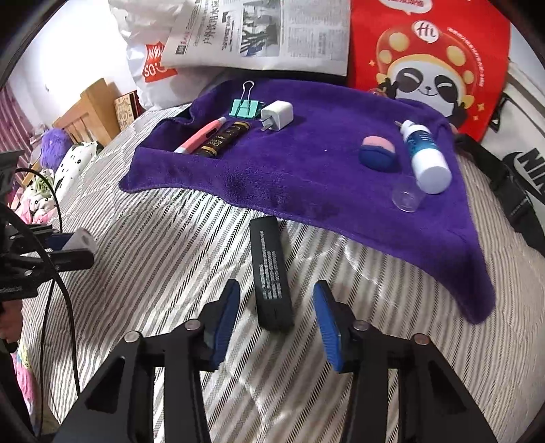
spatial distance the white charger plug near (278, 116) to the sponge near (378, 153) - 11 cm.
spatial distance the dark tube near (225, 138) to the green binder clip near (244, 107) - 7 cm.
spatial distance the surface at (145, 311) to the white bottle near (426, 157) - 26 cm.
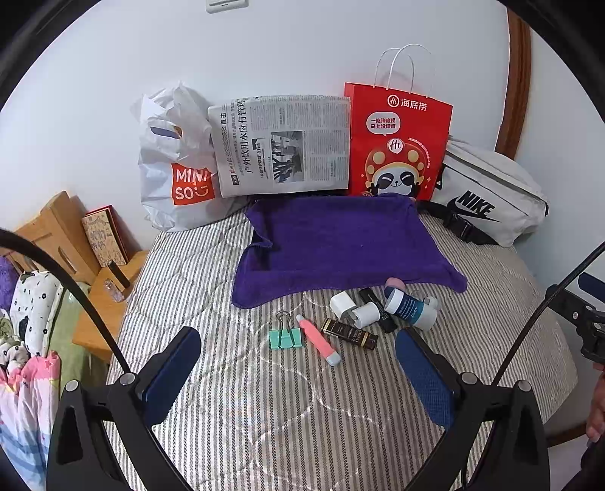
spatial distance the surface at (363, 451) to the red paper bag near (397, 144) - 53 cm.
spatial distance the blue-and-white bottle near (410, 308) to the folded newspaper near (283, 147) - 36 cm.
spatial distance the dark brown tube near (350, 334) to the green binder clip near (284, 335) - 9 cm.
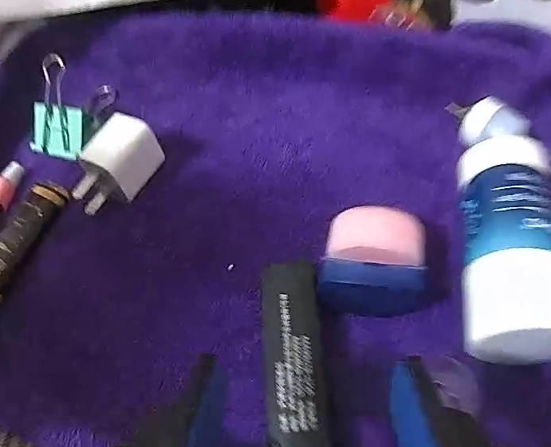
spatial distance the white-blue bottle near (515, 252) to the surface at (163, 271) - 13 cm.
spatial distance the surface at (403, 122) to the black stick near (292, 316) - 11 cm.
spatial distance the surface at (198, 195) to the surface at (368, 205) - 7 cm.
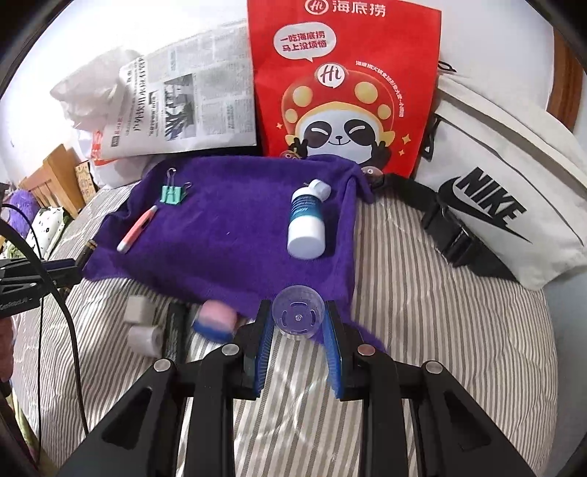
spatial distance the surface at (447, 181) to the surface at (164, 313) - 37 cm.
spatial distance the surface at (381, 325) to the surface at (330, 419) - 9 cm.
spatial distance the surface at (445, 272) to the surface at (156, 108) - 47 cm.
